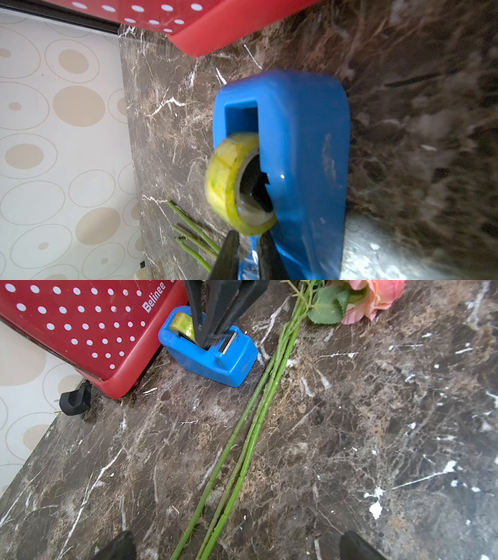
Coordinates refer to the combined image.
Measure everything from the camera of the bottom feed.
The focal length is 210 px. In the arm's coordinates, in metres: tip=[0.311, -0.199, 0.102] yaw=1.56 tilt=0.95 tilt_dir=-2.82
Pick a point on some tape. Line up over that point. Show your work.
Tape: pixel (181, 322)
Going straight down, the gripper lands at: (285, 530)
Gap right in the picture ≈ -0.081 m
Gap up in the picture ≈ 0.191 m
Picture right, in the arm's axes = (cos(yaw), sin(yaw)) = (cos(1.56), sin(1.56)) = (0.011, 1.000)
Picture up, in the arm's axes = (-sin(yaw), cos(yaw)) = (-1.000, 0.011)
Move = gap right * picture right + gap up * picture up = -0.081 * (0.011, 1.000) + 0.191 * (-1.000, 0.011) = (-0.192, -0.079) m
New position = tip + move = (0.311, -0.199) + (-0.192, -0.079) = (0.119, -0.278) m
Distance to move = sqrt((-0.192)^2 + (-0.079)^2) = 0.208 m
Lined up to begin with (within 0.02 m)? 0.208 >= 0.02, so no
